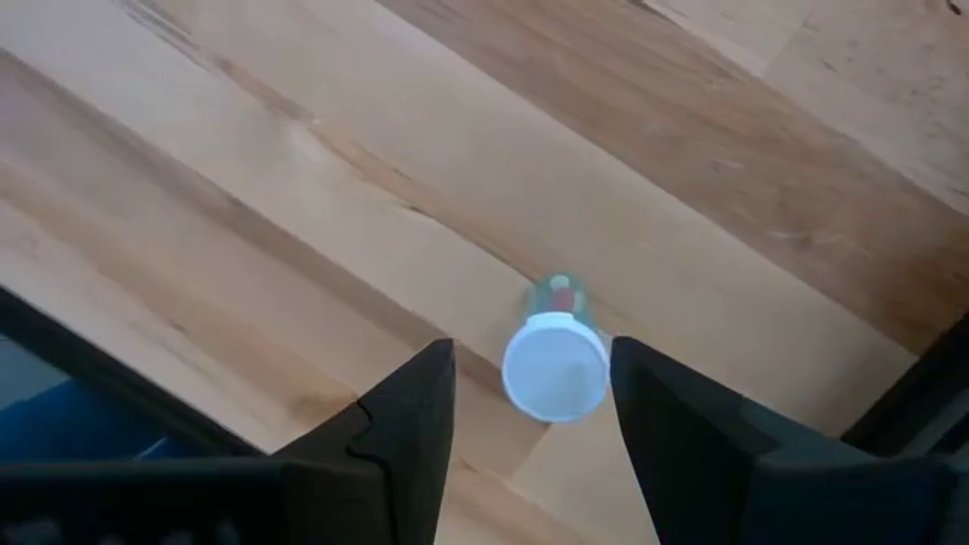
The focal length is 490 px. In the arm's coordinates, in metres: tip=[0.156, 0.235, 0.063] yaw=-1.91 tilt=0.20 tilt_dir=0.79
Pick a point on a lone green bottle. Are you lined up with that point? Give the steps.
Lone green bottle: pixel (556, 368)
Where the gripper would land: (545, 339)
Offset right in the picture ≈ 0.002 m
Offset up in the picture ≈ -0.007 m
Picture right, in the arm's axes = (cos(yaw), sin(yaw)) = (cos(-1.91), sin(-1.91)) = (-0.333, -0.943)
Picture up, in the arm's axes = (-sin(yaw), cos(yaw)) = (0.943, -0.333)
Move = offset right × picture right + offset up × picture up = 0.002 × (-0.333, -0.943) + (-0.007) × (0.943, -0.333) = (-0.007, 0.000) m
Goal = tip + move = (0.156, 0.235) + (-0.007, 0.000) = (0.149, 0.235) m
Length of the move = √((-0.007)² + 0.000²) = 0.007 m
Lined up (within 0.02 m)? 0.007 < 0.02, so yes
